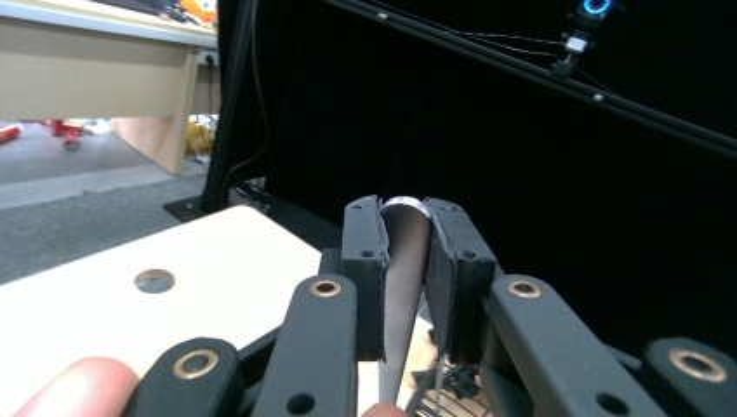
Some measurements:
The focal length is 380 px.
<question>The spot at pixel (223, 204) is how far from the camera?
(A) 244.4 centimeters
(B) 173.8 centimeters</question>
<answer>B</answer>
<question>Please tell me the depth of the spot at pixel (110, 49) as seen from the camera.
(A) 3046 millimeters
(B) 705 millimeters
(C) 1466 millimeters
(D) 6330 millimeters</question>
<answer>C</answer>
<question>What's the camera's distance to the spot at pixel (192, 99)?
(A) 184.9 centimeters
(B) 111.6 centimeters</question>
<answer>A</answer>
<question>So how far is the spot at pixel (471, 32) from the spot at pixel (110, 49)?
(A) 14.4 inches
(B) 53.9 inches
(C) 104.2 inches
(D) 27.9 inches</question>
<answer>B</answer>
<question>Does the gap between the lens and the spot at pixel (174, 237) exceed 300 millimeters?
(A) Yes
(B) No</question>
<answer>A</answer>
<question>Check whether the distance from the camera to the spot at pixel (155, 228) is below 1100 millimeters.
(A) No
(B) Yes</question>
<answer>A</answer>
